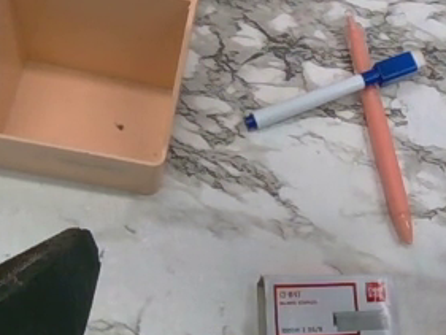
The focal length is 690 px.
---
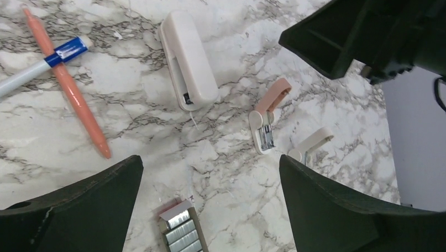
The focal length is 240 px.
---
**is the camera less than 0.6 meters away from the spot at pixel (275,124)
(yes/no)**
yes

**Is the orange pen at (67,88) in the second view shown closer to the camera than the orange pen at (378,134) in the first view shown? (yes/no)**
yes

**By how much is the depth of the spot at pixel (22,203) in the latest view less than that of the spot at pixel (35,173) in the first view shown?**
0.278 meters

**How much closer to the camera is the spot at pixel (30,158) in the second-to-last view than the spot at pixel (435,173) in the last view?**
0.244 meters

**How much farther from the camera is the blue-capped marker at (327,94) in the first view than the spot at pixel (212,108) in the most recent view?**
0.075 meters

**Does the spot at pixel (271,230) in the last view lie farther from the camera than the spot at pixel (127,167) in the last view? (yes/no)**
yes

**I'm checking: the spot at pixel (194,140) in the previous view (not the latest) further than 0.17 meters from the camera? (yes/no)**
yes

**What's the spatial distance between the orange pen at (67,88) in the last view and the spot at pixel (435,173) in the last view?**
0.774 meters

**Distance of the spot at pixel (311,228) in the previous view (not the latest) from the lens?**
0.367 meters

